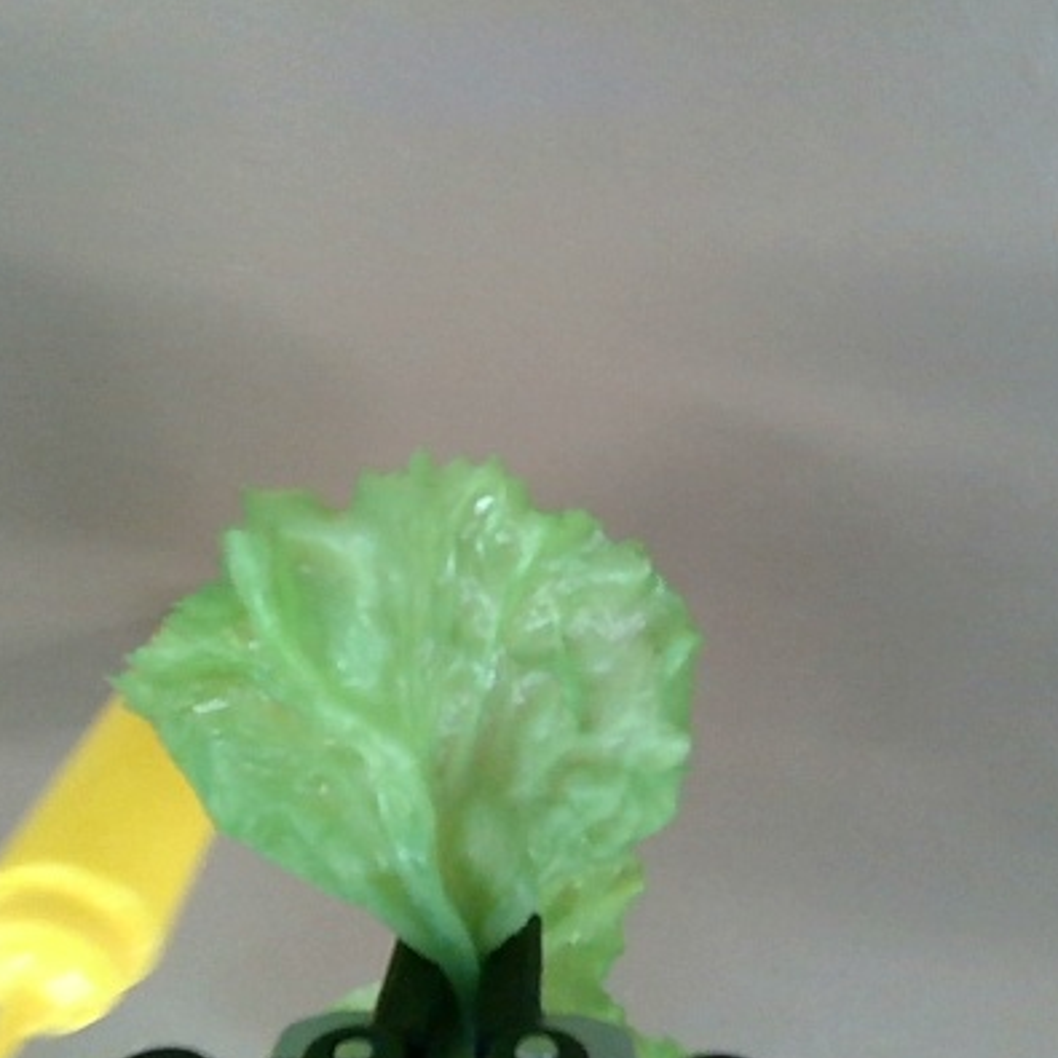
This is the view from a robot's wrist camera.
Prompt: Suppose this photo were printed on window glass so it reads correctly from indoors. Seen from indoors, is the lettuce to the right or left of the yellow sauce bottle at (65, 922)?
Response: right

Prompt: A gripper starting at the camera moves straight at a fixed speed. Which of the lettuce or the yellow sauce bottle at (65, 922) takes more time to reach?
Response: the yellow sauce bottle

Prompt: Suppose a sound pulse were emitted from the camera. Which would it hit sooner, the lettuce or the yellow sauce bottle at (65, 922)?
Response: the lettuce

Prompt: With left and right reversed by mistake, which of the yellow sauce bottle at (65, 922) or the lettuce would be picked as 'the one on the left'?
Response: the lettuce

